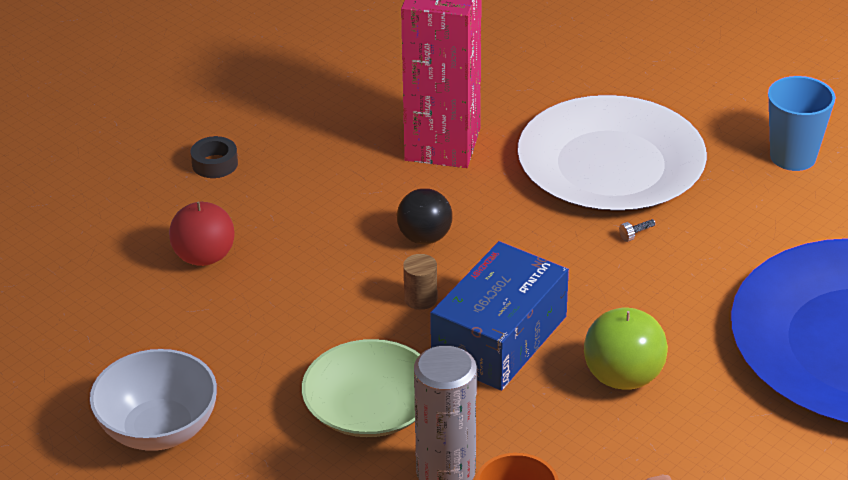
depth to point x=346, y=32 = 2.27 meters
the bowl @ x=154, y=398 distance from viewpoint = 1.80 meters
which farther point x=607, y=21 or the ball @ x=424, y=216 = point x=607, y=21
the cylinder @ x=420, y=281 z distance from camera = 1.87 meters
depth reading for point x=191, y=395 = 1.79 meters
